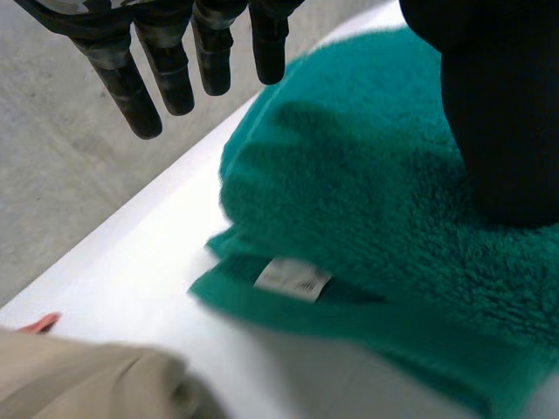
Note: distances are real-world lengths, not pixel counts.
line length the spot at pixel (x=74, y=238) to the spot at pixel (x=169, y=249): 33 cm
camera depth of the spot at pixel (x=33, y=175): 51 cm
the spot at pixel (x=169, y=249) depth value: 31 cm
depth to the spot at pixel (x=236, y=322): 20 cm
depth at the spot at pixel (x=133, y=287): 29 cm
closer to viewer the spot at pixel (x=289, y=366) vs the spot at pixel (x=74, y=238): the spot at pixel (x=289, y=366)
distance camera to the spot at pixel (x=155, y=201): 47 cm
